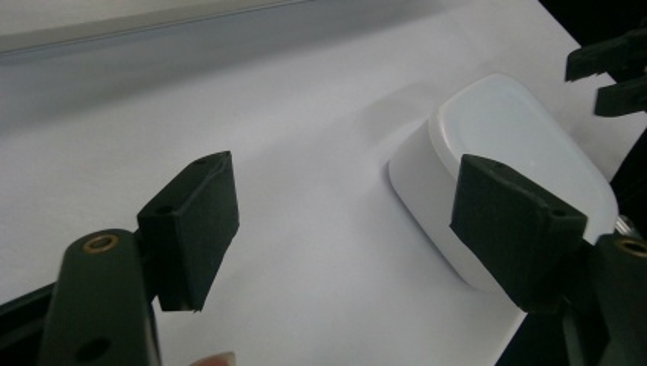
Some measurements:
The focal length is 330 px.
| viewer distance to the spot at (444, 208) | 19.9 cm |
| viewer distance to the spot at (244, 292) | 16.6 cm |
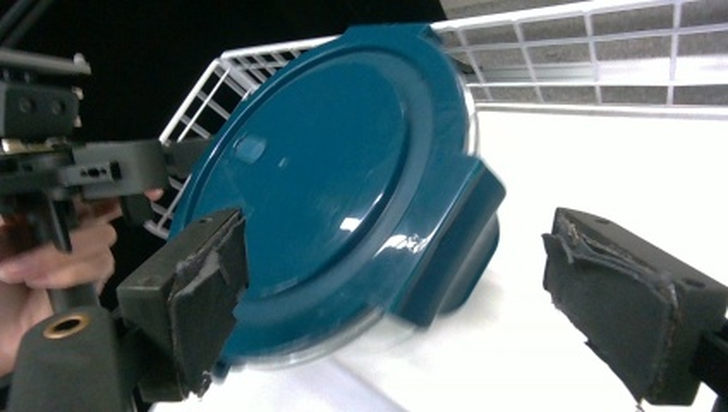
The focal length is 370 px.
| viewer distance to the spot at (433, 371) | 33.9 cm |
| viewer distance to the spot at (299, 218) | 14.1 cm |
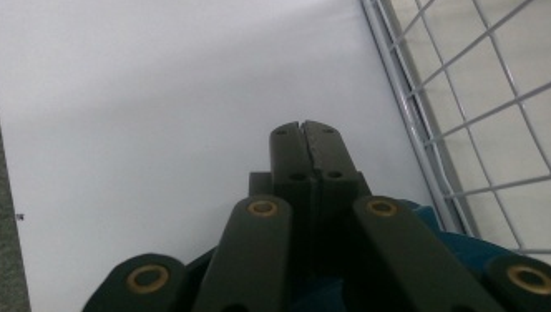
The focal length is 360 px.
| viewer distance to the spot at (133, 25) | 16.5 cm |
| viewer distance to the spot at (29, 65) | 15.5 cm |
